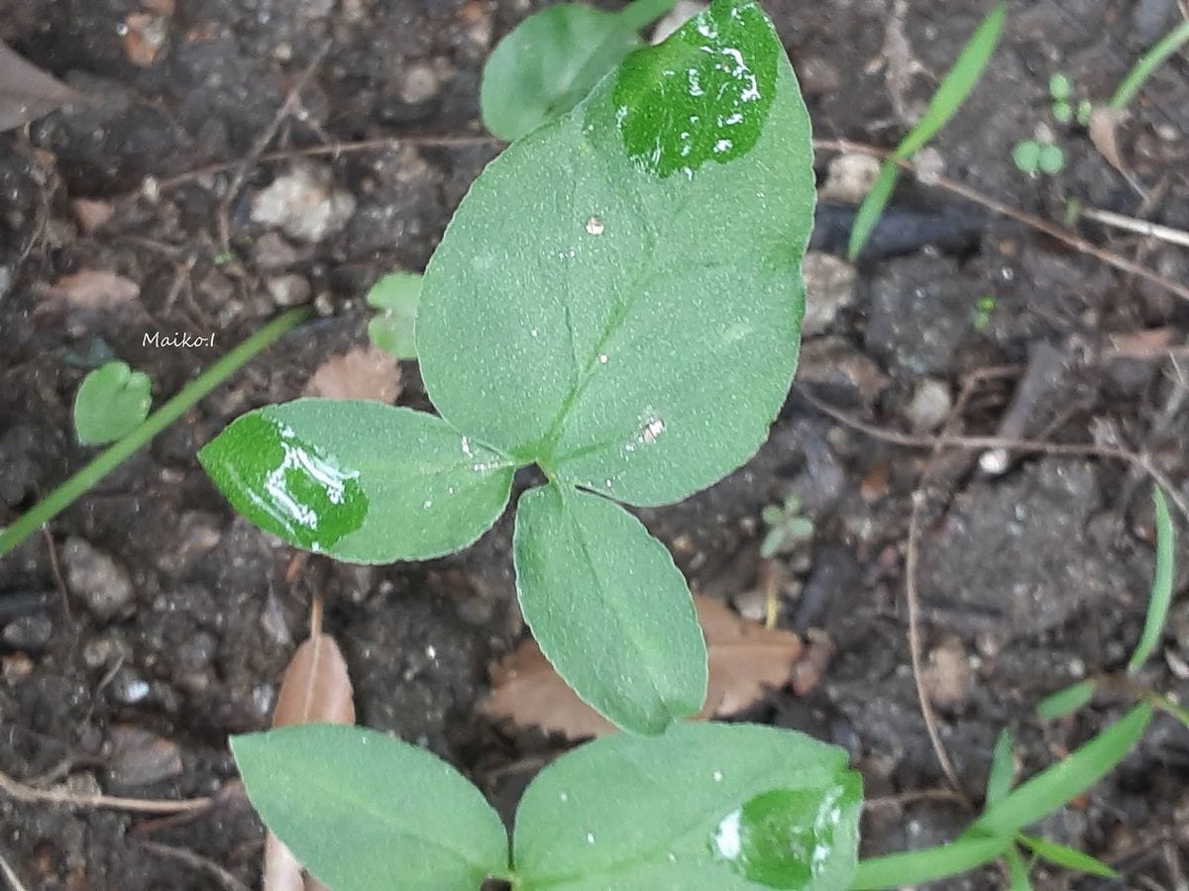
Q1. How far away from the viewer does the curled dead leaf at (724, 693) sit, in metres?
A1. 0.226 m

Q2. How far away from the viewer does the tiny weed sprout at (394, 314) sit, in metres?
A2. 0.228 m

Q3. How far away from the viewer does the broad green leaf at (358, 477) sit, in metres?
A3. 0.185 m

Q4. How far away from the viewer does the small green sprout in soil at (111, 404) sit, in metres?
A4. 0.225 m

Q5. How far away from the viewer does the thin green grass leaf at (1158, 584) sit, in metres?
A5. 0.228 m

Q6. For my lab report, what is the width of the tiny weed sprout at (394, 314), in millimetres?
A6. 6 mm

